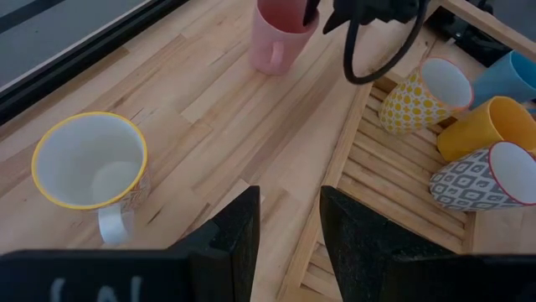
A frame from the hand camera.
Given the gripper's current pointing direction, how far ahead of the fingertips is the pink mug at 280,33? Answer: 278 millimeters
Given the gripper's current pointing direction, how far ahead of the fingertips is the red-rimmed mug at 484,181? Answer: 209 millimeters
Given the gripper's current pointing direction, how far ahead of the fingertips is the yellow-dotted mug at 410,116? Answer: 289 millimeters
Where is the pink mug at 280,33 vertically relative to where my hand is pointing, in the wrist camera image? Answer: 82 millimeters up
sideways offset the yellow-dotted mug at 410,116 vs gripper Answer: 192 millimeters right
left or right to line up w/ the red-rimmed mug at 484,181? Answer: right
